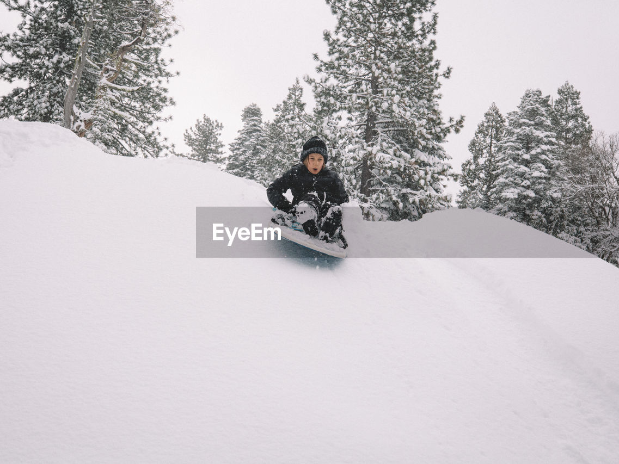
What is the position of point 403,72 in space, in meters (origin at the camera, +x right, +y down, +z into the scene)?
(3.60, -6.14, 12.77)

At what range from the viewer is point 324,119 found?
12495 millimetres

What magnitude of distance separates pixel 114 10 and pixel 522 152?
23.2 meters

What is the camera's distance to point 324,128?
40.6ft

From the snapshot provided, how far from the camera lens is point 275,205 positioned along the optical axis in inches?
193

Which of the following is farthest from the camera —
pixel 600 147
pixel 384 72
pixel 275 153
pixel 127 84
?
pixel 275 153

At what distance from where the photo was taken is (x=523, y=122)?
22.1 metres

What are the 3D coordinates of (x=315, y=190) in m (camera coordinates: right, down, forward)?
(0.09, -0.62, 4.98)

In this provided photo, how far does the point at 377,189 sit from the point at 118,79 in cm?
1224

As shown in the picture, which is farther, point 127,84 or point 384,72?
point 127,84

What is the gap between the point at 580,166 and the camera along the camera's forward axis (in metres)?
19.1

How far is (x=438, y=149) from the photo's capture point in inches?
597

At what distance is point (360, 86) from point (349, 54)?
1279 millimetres

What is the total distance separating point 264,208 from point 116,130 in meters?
11.2

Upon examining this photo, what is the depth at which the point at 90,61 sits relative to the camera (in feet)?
41.7

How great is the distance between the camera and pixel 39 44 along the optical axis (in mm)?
12666

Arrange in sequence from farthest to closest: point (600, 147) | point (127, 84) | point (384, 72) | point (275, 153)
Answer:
point (275, 153) → point (600, 147) → point (127, 84) → point (384, 72)

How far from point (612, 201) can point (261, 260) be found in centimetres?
2192

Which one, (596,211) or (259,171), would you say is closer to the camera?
(596,211)

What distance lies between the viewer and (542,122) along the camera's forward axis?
21929 mm

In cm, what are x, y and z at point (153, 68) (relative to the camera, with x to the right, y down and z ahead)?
(-699, -731, 1459)

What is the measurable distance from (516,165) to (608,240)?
654 centimetres
